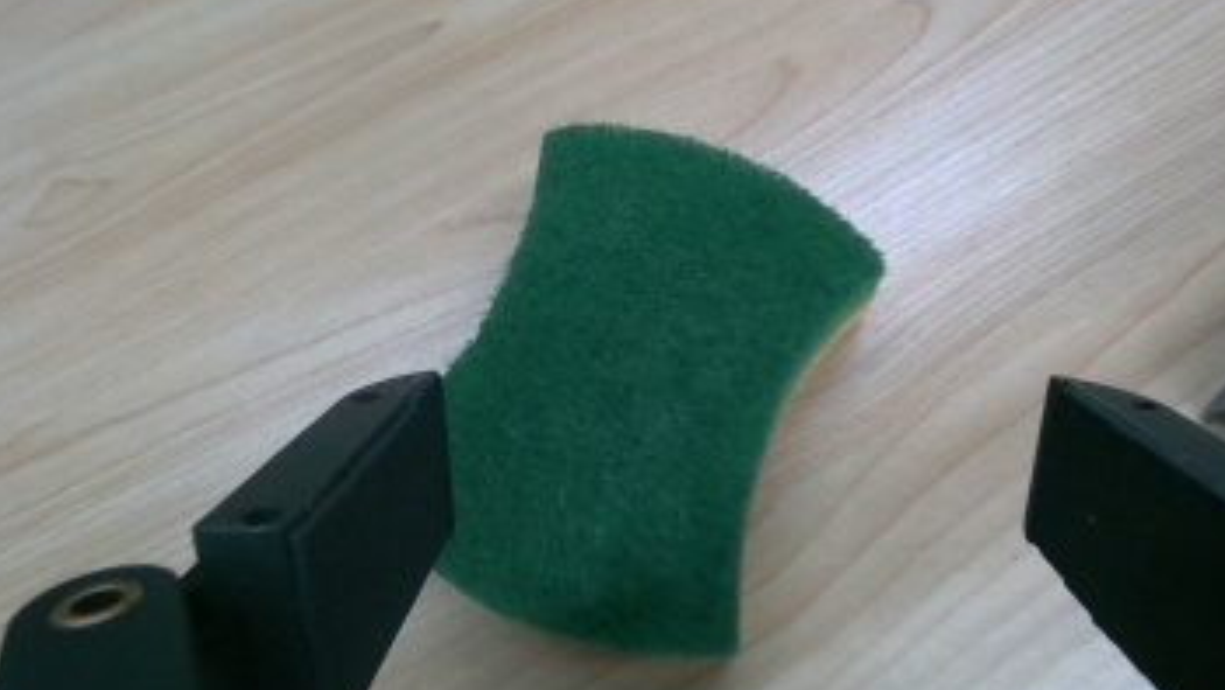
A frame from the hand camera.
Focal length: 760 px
Query: Sanity check: how long is the sponge really?
Result: 0.096 metres
Query: how wide is the sponge, more than 0.13 metres?
Result: nope
Query: What is the distance between the camera and the sponge?
Result: 0.147 metres
